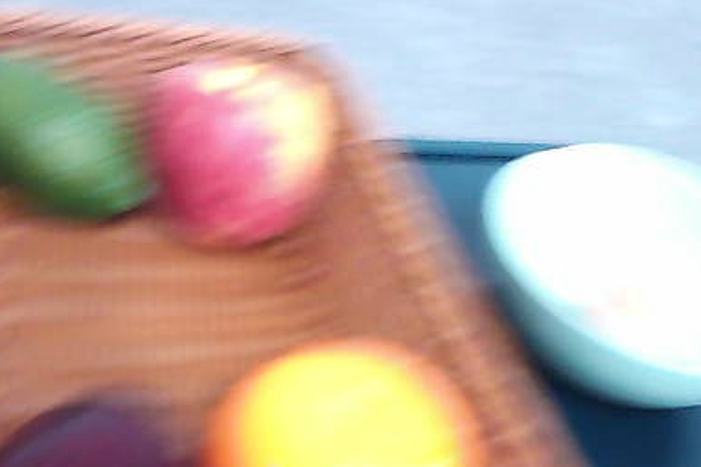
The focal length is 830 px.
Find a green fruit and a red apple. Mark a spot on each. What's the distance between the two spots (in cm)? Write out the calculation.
Green fruit: at (46, 136), depth ≈ 31.8 cm
Red apple: at (240, 133), depth ≈ 31.9 cm
Difference across the image ≈ 7.3 cm
Depth difference = 31.9 - 31.8 = 0.1 cm
Distance = √(difference across the image² + depth difference²) = √(7.3² + 0.1²) = 7.3 cm
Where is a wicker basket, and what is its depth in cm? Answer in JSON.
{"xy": [6, 311], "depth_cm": 31.5}
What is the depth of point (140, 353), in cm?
31.8
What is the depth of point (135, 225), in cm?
36.3
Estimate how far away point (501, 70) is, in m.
0.564
